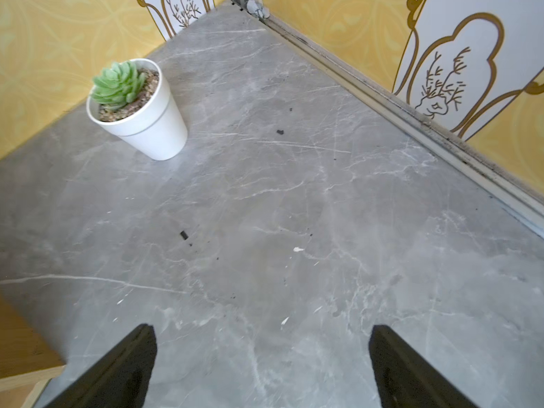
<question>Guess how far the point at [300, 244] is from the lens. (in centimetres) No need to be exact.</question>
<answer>Around 26 centimetres.</answer>
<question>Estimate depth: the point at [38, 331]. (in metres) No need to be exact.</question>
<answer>Its depth is about 0.26 metres.</answer>
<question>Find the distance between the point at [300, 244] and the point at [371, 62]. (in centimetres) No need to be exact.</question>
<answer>Best guess: 28 centimetres.</answer>
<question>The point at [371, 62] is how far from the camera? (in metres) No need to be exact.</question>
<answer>0.35 metres or so.</answer>
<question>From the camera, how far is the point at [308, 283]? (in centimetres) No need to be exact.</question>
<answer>Its depth is about 25 centimetres.</answer>
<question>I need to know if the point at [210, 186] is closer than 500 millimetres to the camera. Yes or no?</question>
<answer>yes</answer>
